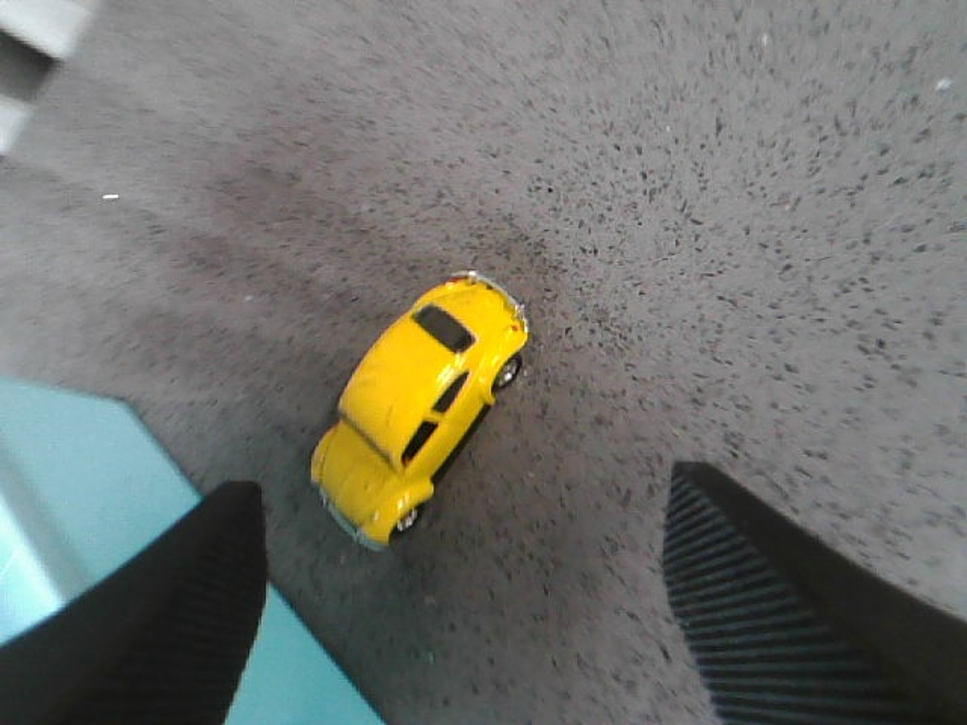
The estimated length of the yellow beetle near (425,384) is 0.11 meters.
To grasp the yellow beetle near (425,384), the gripper must open about 0.05 meters.
The range from the camera to the yellow beetle near (425,384) is 0.25 meters.
